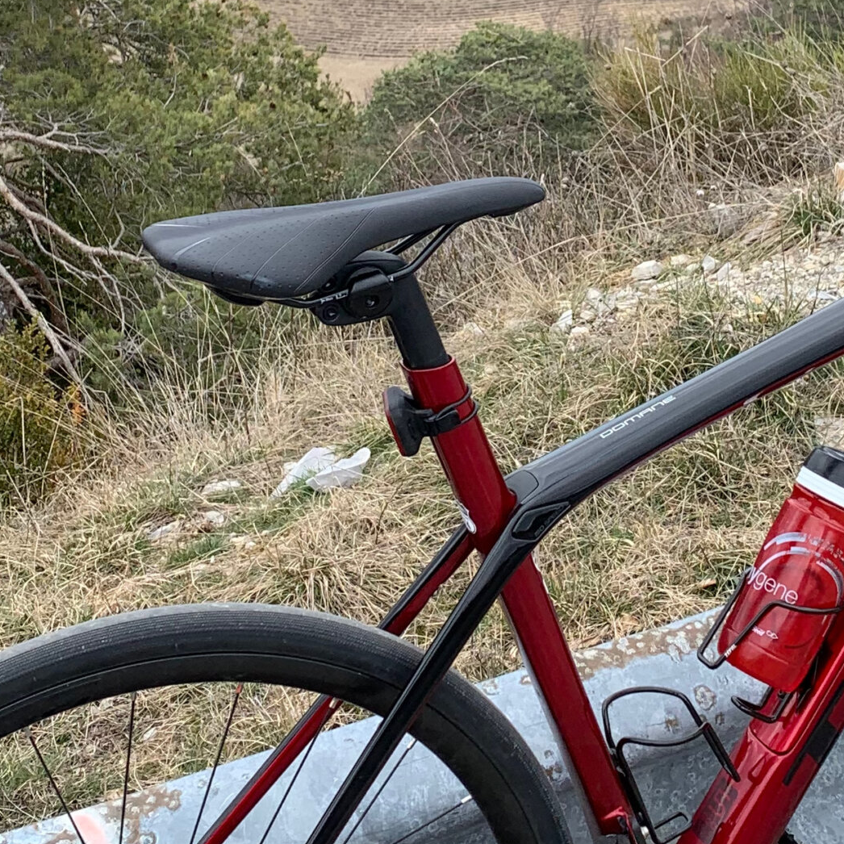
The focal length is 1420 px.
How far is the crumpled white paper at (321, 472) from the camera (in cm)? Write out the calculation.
Edges: (283, 473), (369, 462)
True span ≈ 20.5 cm
Span in pixels = √((369 − 283)² + (473 − 462)²) = 87 px
Depth = focal length × true span ÷ span in pixels = 1420 × 20.5 ÷ 87 = 334.6 cm
